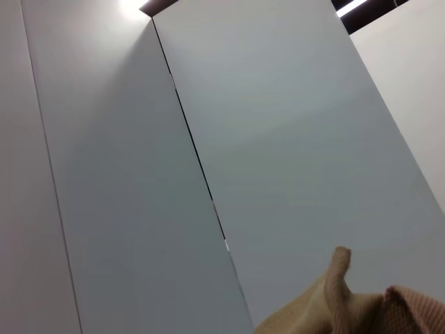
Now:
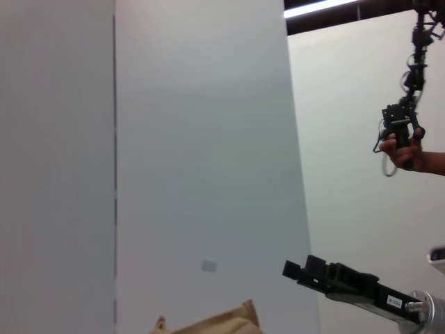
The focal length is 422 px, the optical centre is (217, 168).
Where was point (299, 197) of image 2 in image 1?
[434, 210]
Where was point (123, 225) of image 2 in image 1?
[249, 290]
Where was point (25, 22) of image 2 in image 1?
[107, 125]
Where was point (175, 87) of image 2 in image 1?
[257, 136]
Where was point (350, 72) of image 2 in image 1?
[412, 58]
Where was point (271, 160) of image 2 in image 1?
[387, 179]
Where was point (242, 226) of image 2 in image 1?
[379, 260]
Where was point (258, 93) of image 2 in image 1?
[346, 114]
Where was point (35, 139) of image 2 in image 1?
[147, 232]
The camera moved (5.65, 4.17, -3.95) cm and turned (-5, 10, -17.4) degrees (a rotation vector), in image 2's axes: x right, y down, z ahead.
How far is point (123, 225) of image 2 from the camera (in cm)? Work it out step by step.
In image 1: (249, 290)
Lens distortion: small
Corrected for the turn = (249, 290) rotated by (5, -10, 17.4) degrees = (144, 245)
Shift in x = 144 - 123 = 21 px
Pixels from centre = 144 - 217 = -73 px
Depth = (focal length * move right - pixels from centre * move ahead) / shift = (422 * 5.65 - (-73) * (-3.95)) / 21 = (2384.3 - 288.35) / 21 = 2095.95 / 21 = 99.8 cm
